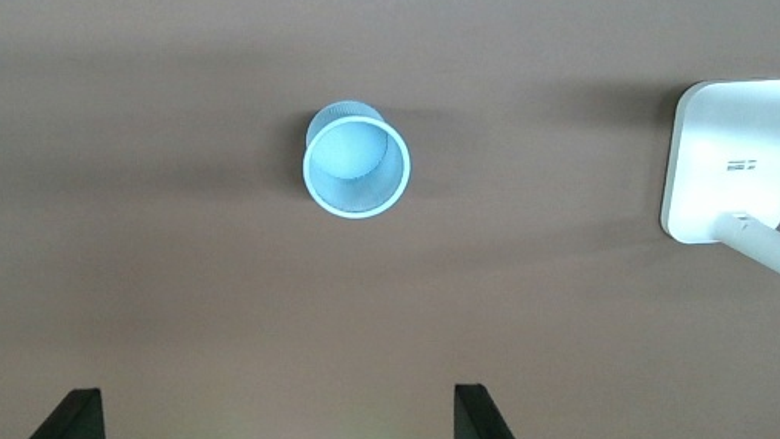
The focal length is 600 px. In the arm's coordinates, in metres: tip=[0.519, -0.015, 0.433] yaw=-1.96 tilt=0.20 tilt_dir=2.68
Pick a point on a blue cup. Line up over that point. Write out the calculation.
Blue cup: at (356, 159)
Going straight down, the gripper lands at: (308, 100)
Offset right in the picture ≈ 0.045 m
Offset up in the picture ≈ -0.058 m
Picture right, in the arm's axes = (cos(yaw), sin(yaw)) = (cos(-1.96), sin(-1.96)) = (-0.379, -0.925)
Picture up, in the arm's axes = (-sin(yaw), cos(yaw)) = (0.925, -0.379)
Move = offset right × picture right + offset up × picture up = 0.045 × (-0.379, -0.925) + (-0.058) × (0.925, -0.379) = (-0.071, -0.020) m
New position = tip + move = (0.519, -0.015) + (-0.071, -0.020) = (0.448, -0.035) m
Distance to move = √((-0.071)² + (-0.020)²) = 0.074 m
Already lined up (within 0.02 m)? 0.074 ≥ 0.02, so no
